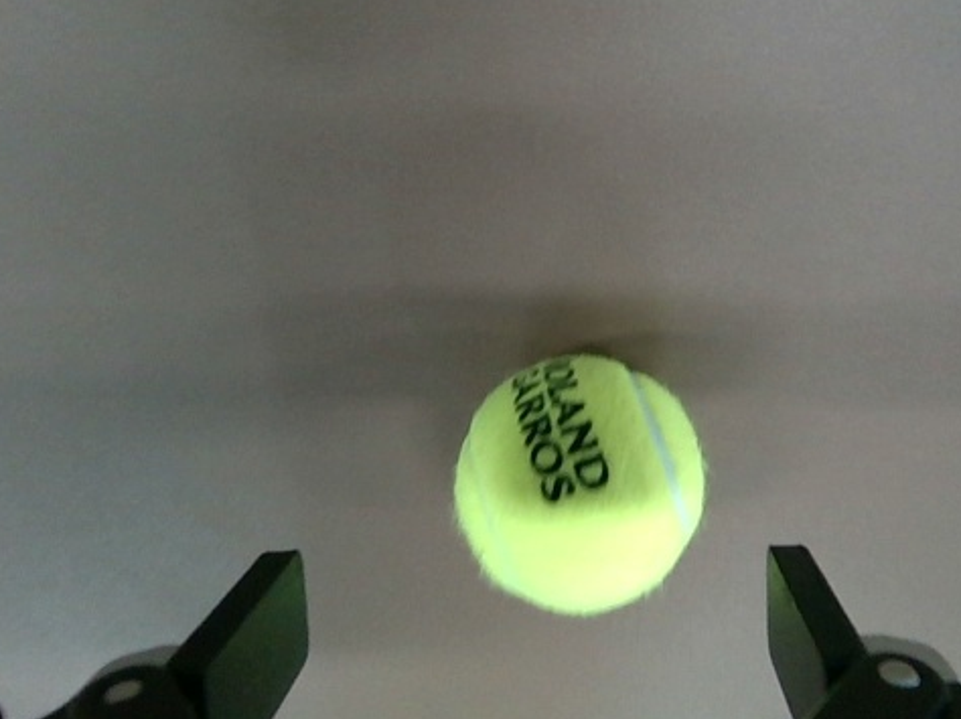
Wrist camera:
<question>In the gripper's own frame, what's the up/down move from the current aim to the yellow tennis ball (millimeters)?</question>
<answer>11 mm up</answer>
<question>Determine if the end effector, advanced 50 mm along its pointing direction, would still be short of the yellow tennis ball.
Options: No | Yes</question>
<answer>No</answer>
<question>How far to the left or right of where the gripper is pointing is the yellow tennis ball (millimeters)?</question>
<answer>9 mm right</answer>
